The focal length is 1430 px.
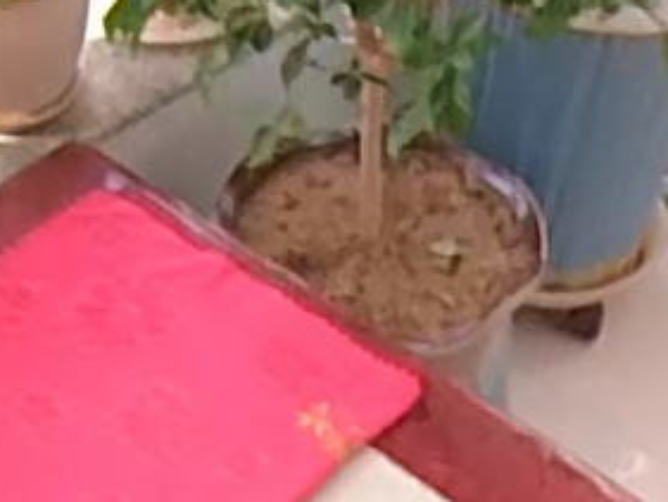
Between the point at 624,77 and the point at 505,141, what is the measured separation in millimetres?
144

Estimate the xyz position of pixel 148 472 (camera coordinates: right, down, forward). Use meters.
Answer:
(-0.143, 0.172, 1.102)

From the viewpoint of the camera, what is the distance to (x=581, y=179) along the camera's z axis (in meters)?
1.705

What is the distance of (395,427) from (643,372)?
3.772 ft

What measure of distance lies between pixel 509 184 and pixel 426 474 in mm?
497

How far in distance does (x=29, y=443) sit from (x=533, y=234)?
61.9 cm

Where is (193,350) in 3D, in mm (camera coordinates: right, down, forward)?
(-115, 82, 1178)

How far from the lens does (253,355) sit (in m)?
1.175

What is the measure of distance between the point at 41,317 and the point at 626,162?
79.6 cm

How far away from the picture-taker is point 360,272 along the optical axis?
1.442 metres

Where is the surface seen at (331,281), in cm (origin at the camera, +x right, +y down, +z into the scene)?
(-0.3, 3.1, 142.5)

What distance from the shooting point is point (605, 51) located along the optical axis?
1.617 metres

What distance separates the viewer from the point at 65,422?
3.677ft

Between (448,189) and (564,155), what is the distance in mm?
202

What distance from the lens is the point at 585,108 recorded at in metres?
1.654

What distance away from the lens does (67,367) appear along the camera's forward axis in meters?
1.157

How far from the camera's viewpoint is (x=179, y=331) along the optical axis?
1191mm

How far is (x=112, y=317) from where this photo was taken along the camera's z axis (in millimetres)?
1198
